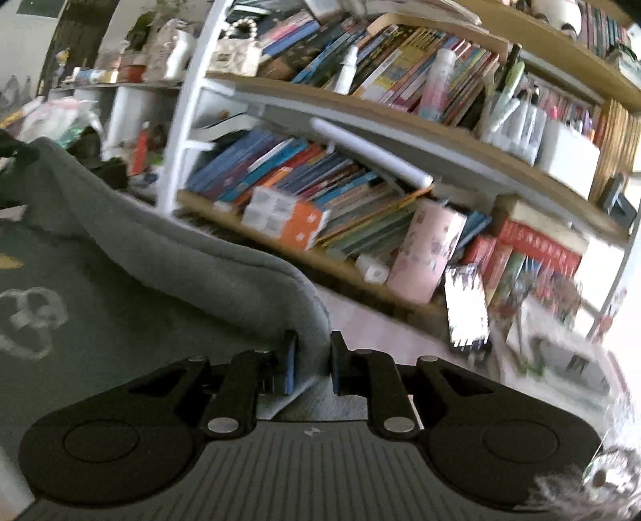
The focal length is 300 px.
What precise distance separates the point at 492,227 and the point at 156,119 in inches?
42.30

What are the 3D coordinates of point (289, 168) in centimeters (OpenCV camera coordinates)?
(-4.3, -19.9, 57.7)

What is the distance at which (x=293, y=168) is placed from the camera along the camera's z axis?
1.891ft

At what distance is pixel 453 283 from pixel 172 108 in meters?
1.05

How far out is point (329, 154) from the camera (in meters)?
0.55

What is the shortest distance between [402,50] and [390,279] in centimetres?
43.6

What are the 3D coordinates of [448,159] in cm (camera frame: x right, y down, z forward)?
(28.1, -22.3, 54.2)

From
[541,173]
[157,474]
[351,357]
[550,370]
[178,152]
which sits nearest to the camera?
[157,474]

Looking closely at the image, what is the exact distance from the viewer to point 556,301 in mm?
406

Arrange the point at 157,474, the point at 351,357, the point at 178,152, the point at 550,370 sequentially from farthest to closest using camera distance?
1. the point at 178,152
2. the point at 550,370
3. the point at 351,357
4. the point at 157,474

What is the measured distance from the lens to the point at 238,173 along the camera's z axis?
2.025 feet

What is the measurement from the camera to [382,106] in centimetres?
42.5

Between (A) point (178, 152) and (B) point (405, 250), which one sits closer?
(B) point (405, 250)

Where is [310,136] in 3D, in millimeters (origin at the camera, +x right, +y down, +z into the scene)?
(-2, -266, 567)

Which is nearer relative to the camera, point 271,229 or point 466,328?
point 466,328

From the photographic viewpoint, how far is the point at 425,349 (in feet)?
1.40

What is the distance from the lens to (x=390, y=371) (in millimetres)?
81

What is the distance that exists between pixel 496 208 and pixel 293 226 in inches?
16.15

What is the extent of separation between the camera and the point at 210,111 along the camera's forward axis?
0.63m

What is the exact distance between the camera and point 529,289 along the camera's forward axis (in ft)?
1.42

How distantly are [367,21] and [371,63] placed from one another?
0.339ft

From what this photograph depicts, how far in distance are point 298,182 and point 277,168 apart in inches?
2.25

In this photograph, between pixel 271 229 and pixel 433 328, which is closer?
pixel 433 328
